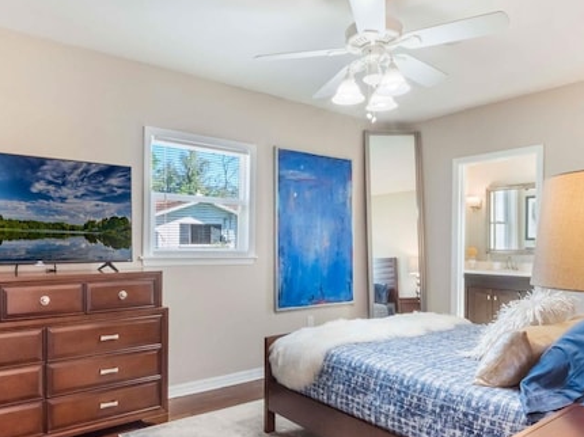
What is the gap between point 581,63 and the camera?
12.1ft

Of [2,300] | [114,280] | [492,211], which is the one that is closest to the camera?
[2,300]

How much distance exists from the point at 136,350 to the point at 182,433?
631 mm

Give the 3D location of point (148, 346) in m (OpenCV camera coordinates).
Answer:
(-0.99, 0.89, 2.96)

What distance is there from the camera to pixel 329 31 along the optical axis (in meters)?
3.11

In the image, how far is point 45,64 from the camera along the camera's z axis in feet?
10.4

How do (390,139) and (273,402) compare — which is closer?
(273,402)

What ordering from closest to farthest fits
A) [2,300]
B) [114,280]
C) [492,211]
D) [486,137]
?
[2,300] < [114,280] < [486,137] < [492,211]

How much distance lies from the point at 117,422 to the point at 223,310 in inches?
54.8

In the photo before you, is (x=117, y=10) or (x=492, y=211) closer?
(x=117, y=10)

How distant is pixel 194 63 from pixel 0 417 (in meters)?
2.83

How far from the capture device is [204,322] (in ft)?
12.5

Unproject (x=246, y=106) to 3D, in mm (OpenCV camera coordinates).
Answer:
(-439, -1052, 4241)

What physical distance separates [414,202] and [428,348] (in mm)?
2771

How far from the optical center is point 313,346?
264 centimetres

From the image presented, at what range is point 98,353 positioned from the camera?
274 centimetres

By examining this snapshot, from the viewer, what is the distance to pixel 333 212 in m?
4.82

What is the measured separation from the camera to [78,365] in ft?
8.69

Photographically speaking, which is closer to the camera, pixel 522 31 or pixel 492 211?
pixel 522 31

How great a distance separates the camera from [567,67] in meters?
3.76

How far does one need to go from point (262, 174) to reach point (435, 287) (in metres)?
2.37

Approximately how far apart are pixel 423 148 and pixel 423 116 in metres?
0.38

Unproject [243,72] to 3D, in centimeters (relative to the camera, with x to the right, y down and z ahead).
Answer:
(-42, -123, 382)
